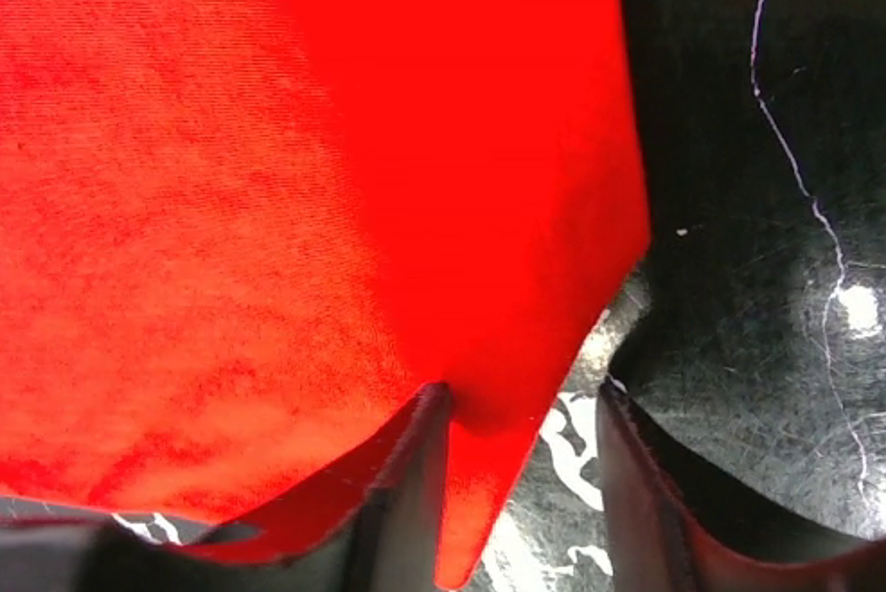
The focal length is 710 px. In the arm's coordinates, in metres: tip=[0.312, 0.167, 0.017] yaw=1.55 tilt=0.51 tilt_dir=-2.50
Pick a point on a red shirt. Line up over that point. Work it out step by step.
Red shirt: pixel (272, 143)
Going straight down, the gripper lands at: (526, 393)
Error right in the image ≈ -0.054 m
Error up in the image ≈ 0.051 m
Image right, in the arm's axes = (cos(yaw), sin(yaw)) = (cos(1.55), sin(1.55)) = (0.021, 1.000)
Image up, in the arm's axes = (-sin(yaw), cos(yaw)) = (-1.000, 0.021)
Move = error right × image right + error up × image up = -0.054 × (0.021, 1.000) + 0.051 × (-1.000, 0.021) = (-0.052, -0.053) m
Target = tip + move = (0.312, 0.167) + (-0.052, -0.053) = (0.260, 0.114) m
Length of the move = √((-0.052)² + (-0.053)²) = 0.074 m
Lined up to begin with (within 0.02 m)? 0.074 ≥ 0.02, so no
